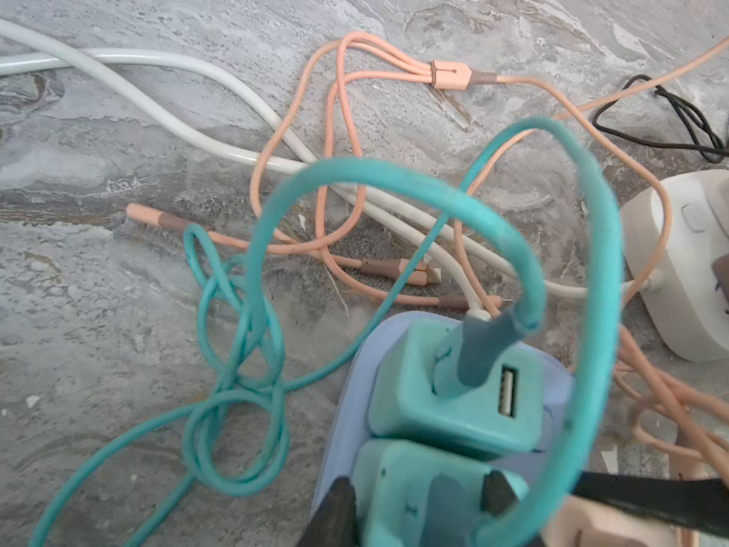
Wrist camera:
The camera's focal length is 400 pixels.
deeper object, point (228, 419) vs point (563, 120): Point (563, 120).
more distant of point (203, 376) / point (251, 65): Point (251, 65).
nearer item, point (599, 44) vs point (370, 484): Point (370, 484).
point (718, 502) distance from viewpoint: 82 millimetres.
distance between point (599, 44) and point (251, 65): 250 millimetres.
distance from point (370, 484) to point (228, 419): 87 millimetres.
